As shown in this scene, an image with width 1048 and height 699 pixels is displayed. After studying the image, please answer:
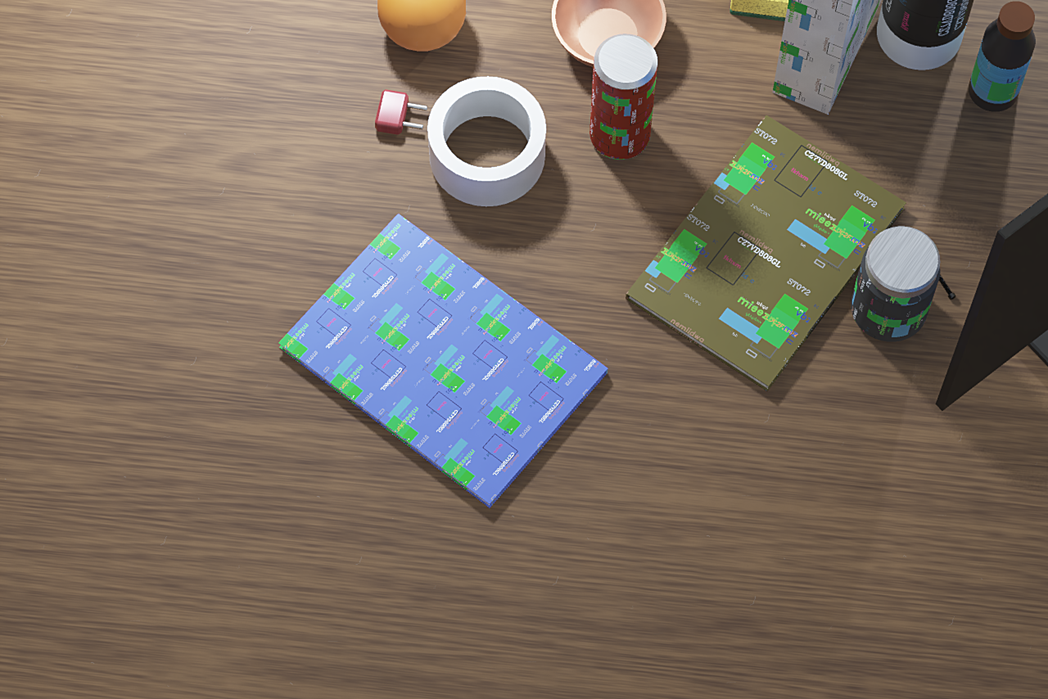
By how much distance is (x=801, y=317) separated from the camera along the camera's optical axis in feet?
7.873

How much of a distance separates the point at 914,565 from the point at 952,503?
6.4cm

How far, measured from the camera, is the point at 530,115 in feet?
7.988

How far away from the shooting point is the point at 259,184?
2.460m

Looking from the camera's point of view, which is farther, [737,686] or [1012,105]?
[1012,105]

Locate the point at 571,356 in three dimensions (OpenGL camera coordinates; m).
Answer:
(0.040, -0.006, -2.386)

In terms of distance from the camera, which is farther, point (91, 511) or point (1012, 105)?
point (1012, 105)

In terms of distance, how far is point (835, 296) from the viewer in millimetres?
2408

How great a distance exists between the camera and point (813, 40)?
2394 millimetres

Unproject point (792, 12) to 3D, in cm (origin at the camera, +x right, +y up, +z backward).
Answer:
(22.4, 28.1, -236.9)

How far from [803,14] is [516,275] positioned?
32.8 centimetres

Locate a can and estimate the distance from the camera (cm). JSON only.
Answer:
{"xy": [622, 96], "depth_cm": 236.3}

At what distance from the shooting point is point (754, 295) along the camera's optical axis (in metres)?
2.408

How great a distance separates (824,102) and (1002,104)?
157mm

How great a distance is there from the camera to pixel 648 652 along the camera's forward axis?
7.519 ft

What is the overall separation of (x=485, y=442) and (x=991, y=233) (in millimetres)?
477

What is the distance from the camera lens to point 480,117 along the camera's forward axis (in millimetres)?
2488
